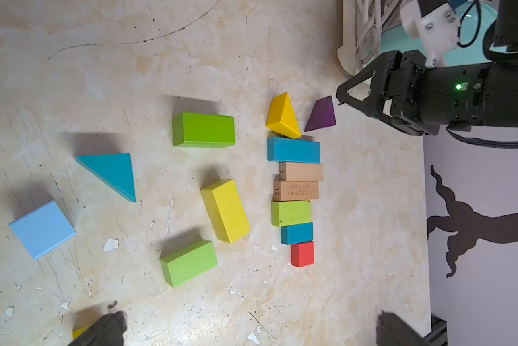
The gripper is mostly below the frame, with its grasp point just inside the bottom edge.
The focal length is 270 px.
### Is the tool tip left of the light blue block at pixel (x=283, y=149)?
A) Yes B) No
A) Yes

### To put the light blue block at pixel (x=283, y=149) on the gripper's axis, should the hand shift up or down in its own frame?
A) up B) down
B) down

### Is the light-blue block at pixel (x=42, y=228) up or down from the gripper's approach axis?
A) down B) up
A) down

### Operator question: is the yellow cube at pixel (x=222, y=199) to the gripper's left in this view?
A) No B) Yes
B) Yes

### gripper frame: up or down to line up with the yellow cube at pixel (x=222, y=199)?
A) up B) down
B) down

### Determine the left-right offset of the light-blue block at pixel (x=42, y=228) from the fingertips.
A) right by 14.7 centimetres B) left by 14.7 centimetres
B) left by 14.7 centimetres

